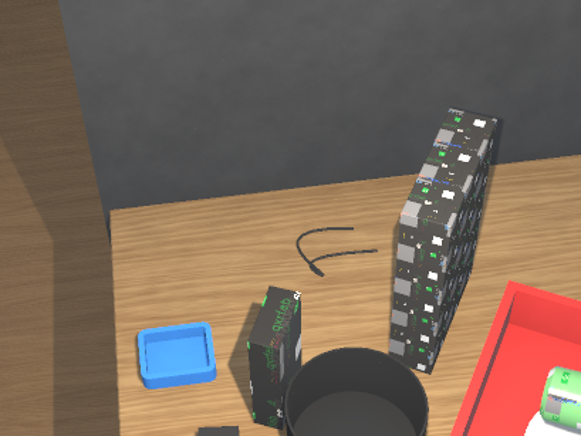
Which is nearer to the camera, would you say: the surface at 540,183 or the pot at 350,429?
pot at 350,429
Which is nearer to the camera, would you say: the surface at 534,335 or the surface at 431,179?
surface at 431,179
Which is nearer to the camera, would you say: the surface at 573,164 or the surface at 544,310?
surface at 544,310
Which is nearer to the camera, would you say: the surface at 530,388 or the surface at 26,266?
surface at 530,388
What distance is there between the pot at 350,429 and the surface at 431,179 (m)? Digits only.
0.34
